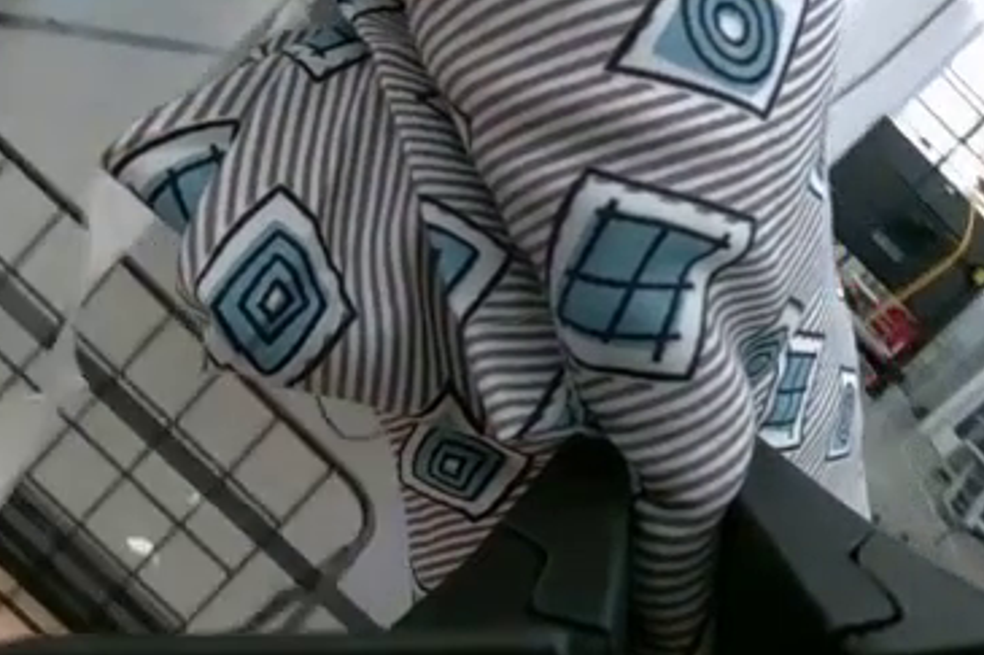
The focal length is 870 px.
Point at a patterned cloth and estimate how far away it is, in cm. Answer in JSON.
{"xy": [489, 190], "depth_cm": 9.6}
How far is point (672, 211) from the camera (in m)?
0.086
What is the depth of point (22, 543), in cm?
33.6
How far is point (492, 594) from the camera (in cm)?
6.3
